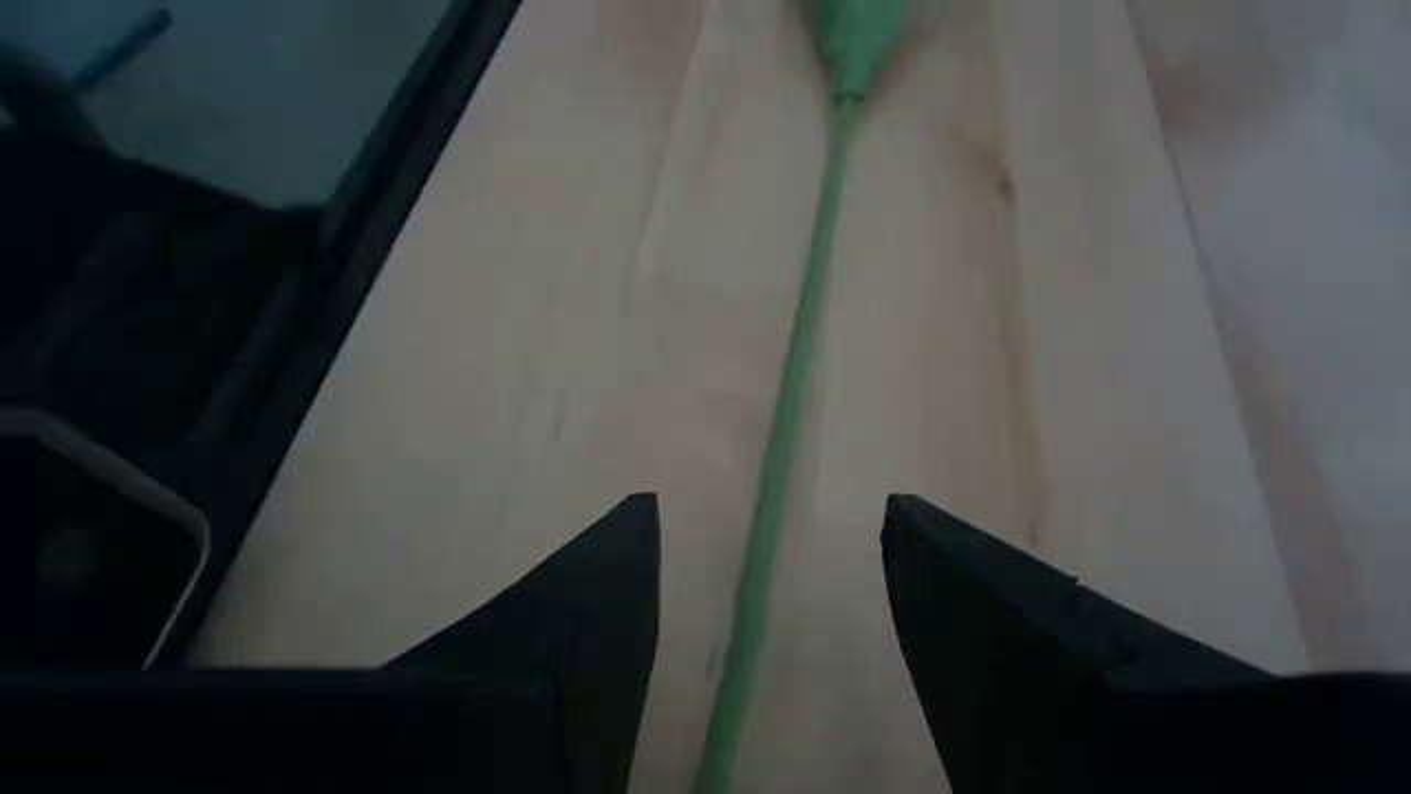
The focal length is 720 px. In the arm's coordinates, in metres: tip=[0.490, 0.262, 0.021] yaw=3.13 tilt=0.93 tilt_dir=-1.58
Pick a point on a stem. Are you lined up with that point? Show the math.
Stem: at (779, 497)
Where the gripper would land if lowered vertically: (769, 576)
Offset right in the image ≈ 0.003 m
Offset up in the image ≈ 0.016 m
Image right, in the arm's axes = (cos(yaw), sin(yaw)) = (cos(3.13), sin(3.13)) = (-1.000, 0.012)
Image up, in the arm's axes = (-sin(yaw), cos(yaw)) = (-0.012, -1.000)
Move = offset right × image right + offset up × image up = 0.003 × (-1.000, 0.012) + 0.016 × (-0.012, -1.000) = (-0.003, -0.016) m
Goal = tip + move = (0.490, 0.262) + (-0.003, -0.016) = (0.487, 0.246) m
Distance to move = √((-0.003)² + (-0.016)²) = 0.016 m
Lined up (within 0.02 m)? 0.016 < 0.02, so yes
